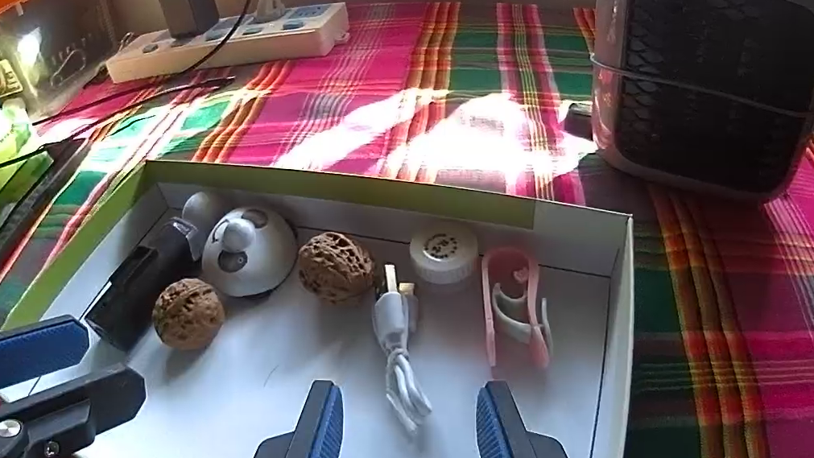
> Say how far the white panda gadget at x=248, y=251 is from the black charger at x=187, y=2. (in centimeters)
Approximately 32.8 cm
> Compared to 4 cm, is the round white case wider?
No
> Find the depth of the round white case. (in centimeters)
Approximately 18.8 cm
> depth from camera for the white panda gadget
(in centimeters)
Approximately 20.3 cm
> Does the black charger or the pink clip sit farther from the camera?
The black charger
